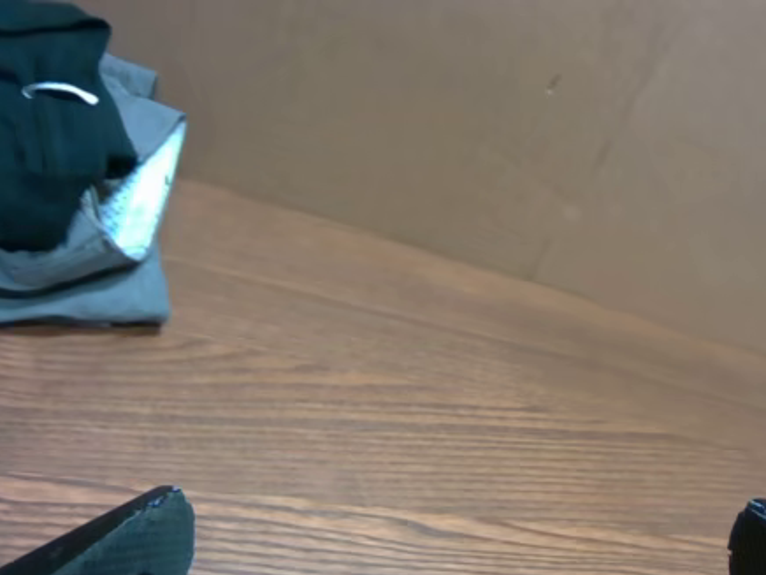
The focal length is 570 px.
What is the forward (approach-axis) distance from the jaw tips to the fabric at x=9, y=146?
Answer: 0.221m from the fingertips.
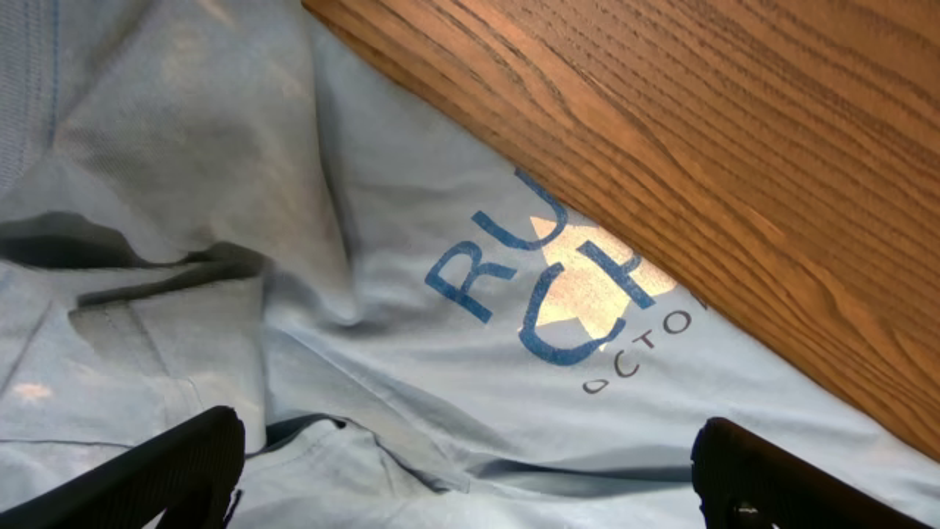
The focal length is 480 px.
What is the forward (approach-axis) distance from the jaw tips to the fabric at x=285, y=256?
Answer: 0.096m from the fingertips.
